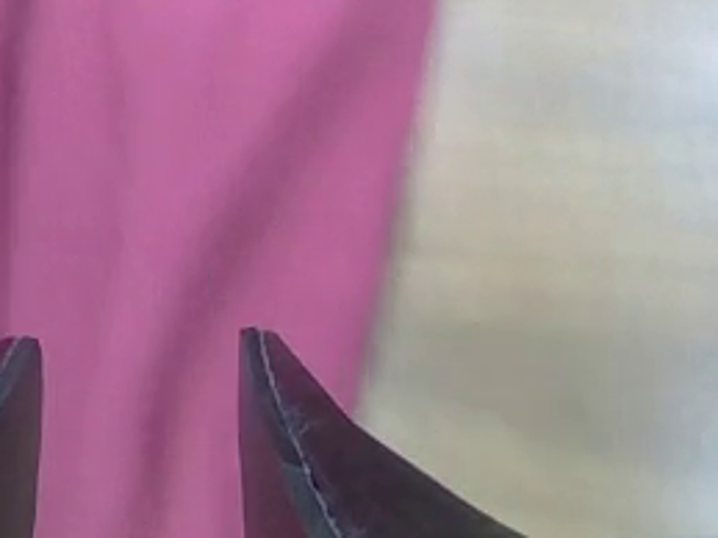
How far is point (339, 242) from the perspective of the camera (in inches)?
10.17

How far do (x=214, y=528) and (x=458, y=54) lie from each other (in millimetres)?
129

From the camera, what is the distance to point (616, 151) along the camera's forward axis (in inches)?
9.77

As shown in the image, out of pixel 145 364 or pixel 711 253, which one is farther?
pixel 145 364

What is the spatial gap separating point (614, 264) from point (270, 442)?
16.2 centimetres

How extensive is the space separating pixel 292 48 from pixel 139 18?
0.04 meters

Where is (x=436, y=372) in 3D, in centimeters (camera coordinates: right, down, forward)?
(1.7, 2.4, 26.1)

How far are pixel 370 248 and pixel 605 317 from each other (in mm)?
54

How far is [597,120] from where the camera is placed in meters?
0.25

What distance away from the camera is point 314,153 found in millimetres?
255

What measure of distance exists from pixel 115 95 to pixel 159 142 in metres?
0.02

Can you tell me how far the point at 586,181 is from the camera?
0.25m

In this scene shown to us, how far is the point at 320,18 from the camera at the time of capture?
25.2 cm

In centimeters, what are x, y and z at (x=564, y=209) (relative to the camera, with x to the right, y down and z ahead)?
(4.4, -1.3, 25.2)

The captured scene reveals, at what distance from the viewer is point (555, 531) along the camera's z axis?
0.861 feet

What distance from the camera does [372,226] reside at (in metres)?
0.26

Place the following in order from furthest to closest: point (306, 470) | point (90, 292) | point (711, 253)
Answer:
point (90, 292)
point (711, 253)
point (306, 470)

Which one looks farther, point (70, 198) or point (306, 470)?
point (70, 198)

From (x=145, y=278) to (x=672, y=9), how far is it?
134mm

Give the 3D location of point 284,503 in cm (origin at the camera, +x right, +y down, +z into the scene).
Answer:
(-0.6, 1.9, 9.1)

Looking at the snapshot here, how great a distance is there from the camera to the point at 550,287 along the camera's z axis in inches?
10.02

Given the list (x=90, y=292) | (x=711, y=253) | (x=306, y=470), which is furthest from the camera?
(x=90, y=292)

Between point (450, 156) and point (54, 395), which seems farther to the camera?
point (54, 395)
